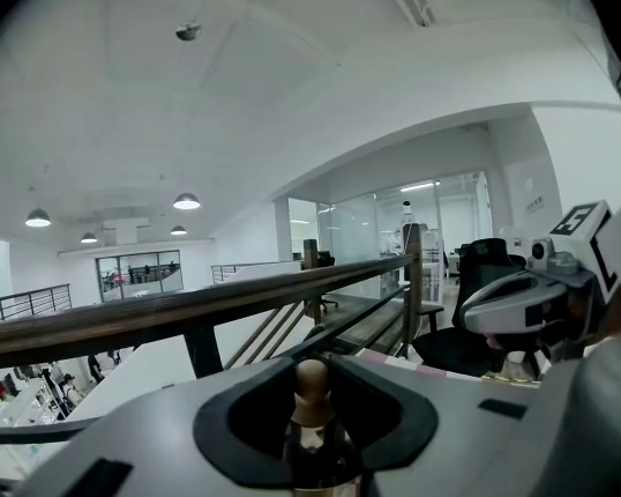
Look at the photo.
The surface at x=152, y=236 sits 452.8 cm from the camera.
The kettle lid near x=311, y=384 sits 8.5 cm from the camera.
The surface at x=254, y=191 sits 318.7 cm from the camera.
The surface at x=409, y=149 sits 227.4 cm from the camera.
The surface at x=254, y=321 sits 187.9 cm from the camera.
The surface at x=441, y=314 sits 233.9 cm from the camera.
